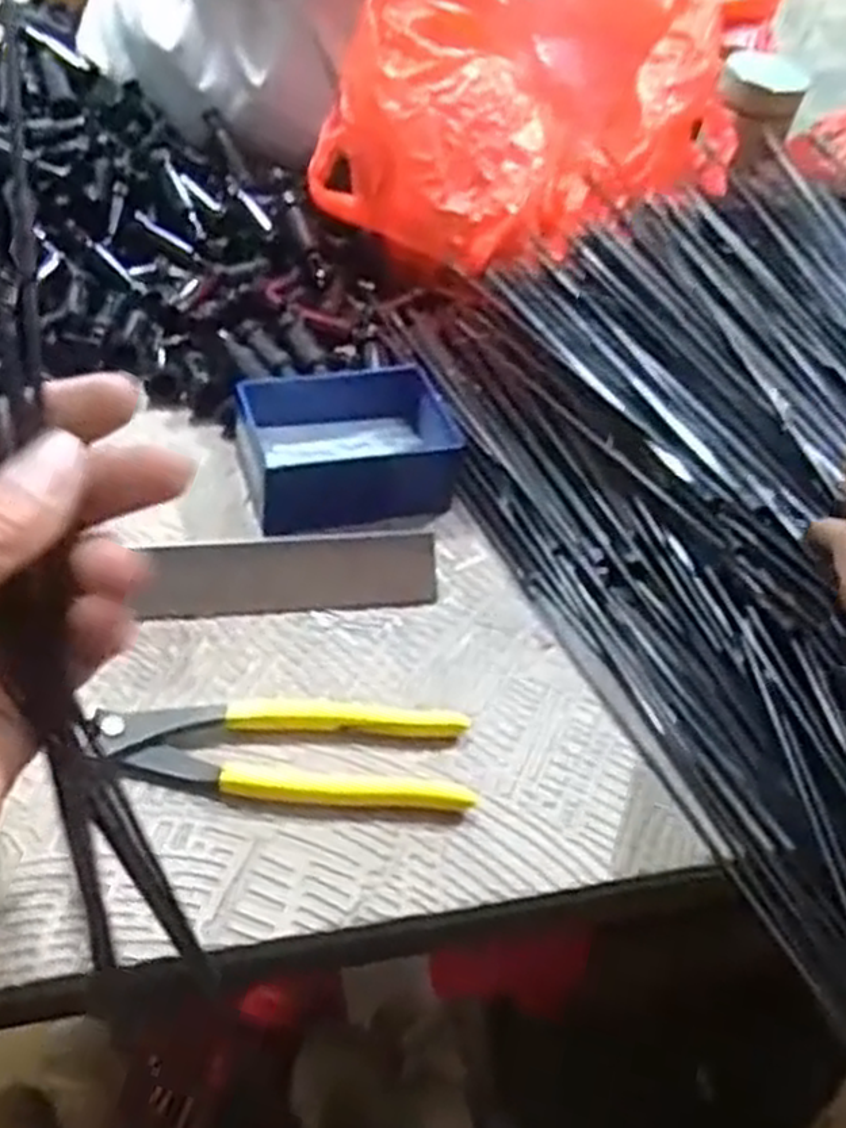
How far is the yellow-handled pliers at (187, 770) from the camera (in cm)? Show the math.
Edge pixels: (89, 714), (465, 734)
Actual size across the line of sight ≈ 16.1 cm
Size in the image = sqrt((465 - 89)^2 + (734 - 714)^2) = 377 px
Focal length ≈ 1020 px
Depth = focal length * actual size / size in the image = 1020 * 16.1 / 377 = 43.6 cm
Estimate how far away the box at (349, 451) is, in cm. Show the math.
Edge pixels: (235, 443), (464, 443)
Actual size across the line of sight ≈ 12.6 cm
Size in the image = 464 - 235 = 229 px
Depth = focal length * actual size / size in the image = 1020 * 12.6 / 229 = 56.1 cm
